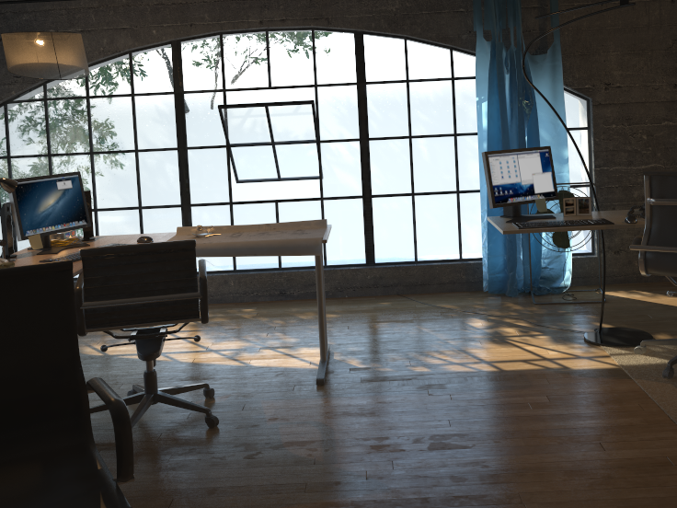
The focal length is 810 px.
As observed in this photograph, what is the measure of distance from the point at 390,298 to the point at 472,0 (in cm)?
225

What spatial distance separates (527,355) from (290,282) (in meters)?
2.16

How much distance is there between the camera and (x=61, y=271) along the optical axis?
2.28 metres

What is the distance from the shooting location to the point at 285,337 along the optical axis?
5.16 m

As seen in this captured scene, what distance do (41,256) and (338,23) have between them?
276 cm

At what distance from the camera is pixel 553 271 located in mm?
5871

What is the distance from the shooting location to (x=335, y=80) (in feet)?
63.1

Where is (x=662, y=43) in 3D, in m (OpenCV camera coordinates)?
(2.36, -1.52, 5.71)

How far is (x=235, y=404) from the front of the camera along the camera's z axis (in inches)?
160

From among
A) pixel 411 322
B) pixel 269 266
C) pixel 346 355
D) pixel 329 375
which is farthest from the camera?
pixel 269 266

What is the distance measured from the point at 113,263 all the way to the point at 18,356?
52.8 inches

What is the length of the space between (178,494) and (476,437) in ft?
4.00

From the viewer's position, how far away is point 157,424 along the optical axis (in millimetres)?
3855

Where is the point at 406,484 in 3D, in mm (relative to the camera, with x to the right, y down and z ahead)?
(252, 842, 3116)

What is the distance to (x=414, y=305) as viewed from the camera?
5.77 m

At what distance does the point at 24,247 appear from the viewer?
21.8 meters

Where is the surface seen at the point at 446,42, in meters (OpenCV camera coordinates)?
(0.79, -1.53, 5.76)

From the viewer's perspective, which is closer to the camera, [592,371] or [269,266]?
[592,371]

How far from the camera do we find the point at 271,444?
3.56 metres

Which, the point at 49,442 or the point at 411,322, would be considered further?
the point at 411,322

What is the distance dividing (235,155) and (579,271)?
14583 millimetres

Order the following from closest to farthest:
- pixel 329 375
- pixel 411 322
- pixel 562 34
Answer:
pixel 329 375 → pixel 411 322 → pixel 562 34

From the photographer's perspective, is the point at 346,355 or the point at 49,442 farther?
the point at 346,355
